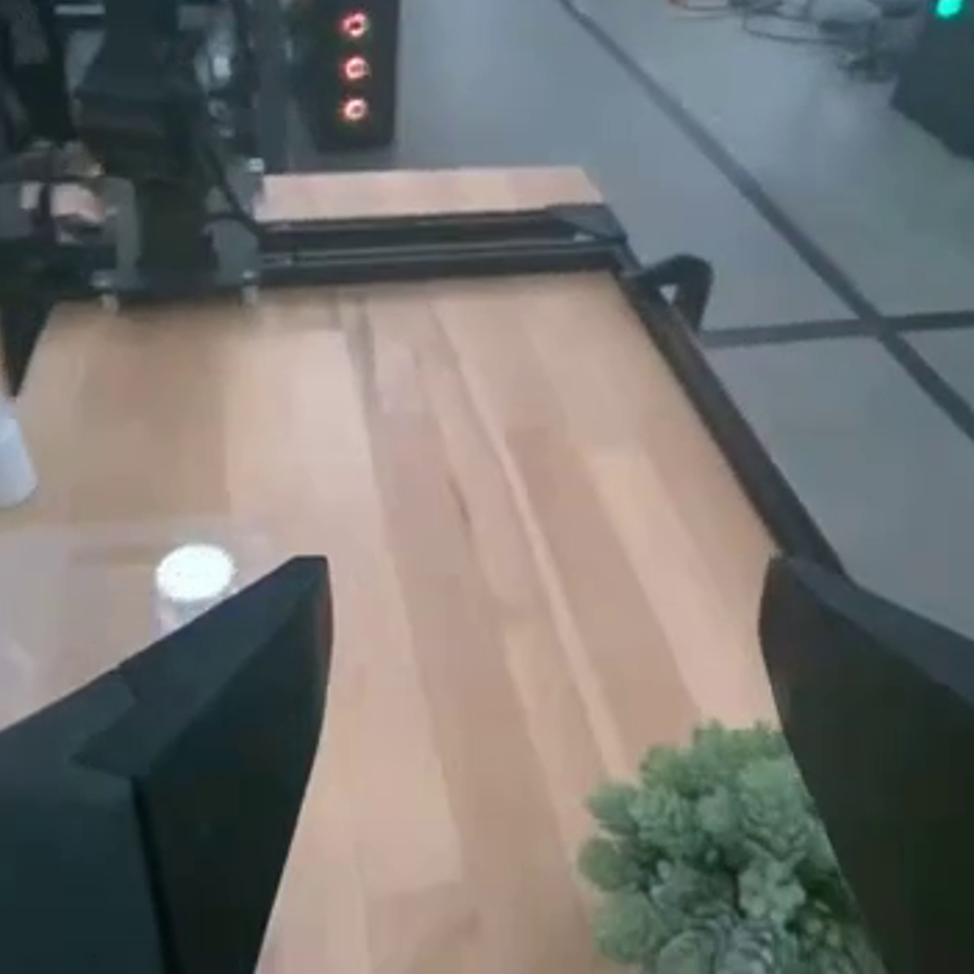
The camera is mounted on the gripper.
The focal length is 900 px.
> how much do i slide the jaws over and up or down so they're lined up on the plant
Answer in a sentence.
The lateral and vertical move bringing the gripper in line with the plant is 7.9 centimeters right and 18.6 centimeters down.
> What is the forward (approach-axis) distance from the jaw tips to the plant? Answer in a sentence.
In the gripper's forward direction, the gap from the tips to the plant measures 15.1 centimeters.
